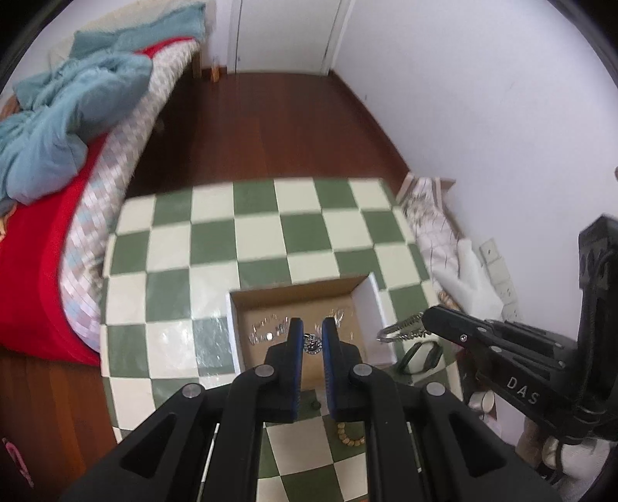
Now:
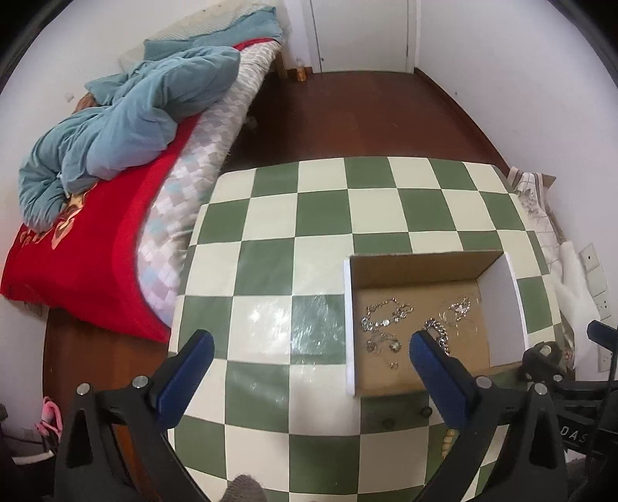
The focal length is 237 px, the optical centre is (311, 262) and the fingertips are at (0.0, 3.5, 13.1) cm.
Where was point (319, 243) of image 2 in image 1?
[210, 271]
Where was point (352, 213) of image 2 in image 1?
[237, 242]
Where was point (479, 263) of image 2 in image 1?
[346, 284]
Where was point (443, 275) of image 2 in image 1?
[316, 295]
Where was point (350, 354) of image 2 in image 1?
[236, 366]
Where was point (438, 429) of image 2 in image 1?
[328, 419]
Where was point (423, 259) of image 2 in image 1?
[291, 287]
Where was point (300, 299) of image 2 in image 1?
[198, 322]
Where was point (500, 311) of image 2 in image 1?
[370, 321]
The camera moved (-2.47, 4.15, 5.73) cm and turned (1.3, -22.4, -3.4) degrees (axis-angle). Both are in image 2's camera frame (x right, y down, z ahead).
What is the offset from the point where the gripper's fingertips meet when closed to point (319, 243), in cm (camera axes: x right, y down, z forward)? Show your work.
Same point in image 1: (210, 271)
Lens distortion: small
Corrected for the turn = (210, 271) rotated by (-1.3, 22.4, 3.4) degrees = (308, 273)
Parallax in y = 273 - 243 = 30 px
Pixels from centre = 273 - 262 = 11 px
Depth = (focal length * move down - pixels from centre * move ahead) / parallax = (237 * 4.15 - 11 * 5.73) / 30 = (983.55 - 63.03) / 30 = 920.52 / 30 = 30.7 cm
Right of the camera = (x - centre x) * depth / focal length = (319 - 311) * 30.7 / 237 = 1.0 cm
Down from the camera = (y - centre y) * depth / focal length = (243 - 262) * 30.7 / 237 = -2.5 cm
From the fingertips = (right, down, depth) - fingertips = (1.0, -2.5, 30.7) - (0.0, 3.5, 13.1) = (1.0, -6.0, 17.6) cm
Is that point where the fingertips would close? no
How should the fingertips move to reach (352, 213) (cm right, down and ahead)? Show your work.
Same point in image 1: (237, 242)
Lens distortion: small
Corrected for the turn = (237, 242) rotated by (-1.3, 22.4, 3.4) degrees = (333, 247)
Parallax in y = 247 - 213 = 34 px
Pixels from centre = 247 - 262 = -15 px
Depth = (focal length * move down - pixels from centre * move ahead) / parallax = (237 * 4.15 - (-15) * 5.73) / 34 = (983.55 - (-85.95)) / 34 = 1069.5 / 34 = 31.5 cm
Right of the camera ≈ 5.6 cm
Down from the camera ≈ -6.6 cm
From the fingertips = (right, down, depth) - fingertips = (5.6, -6.6, 31.5) - (0.0, 3.5, 13.1) = (5.6, -10.1, 18.4) cm
Is that point where the fingertips would close? no
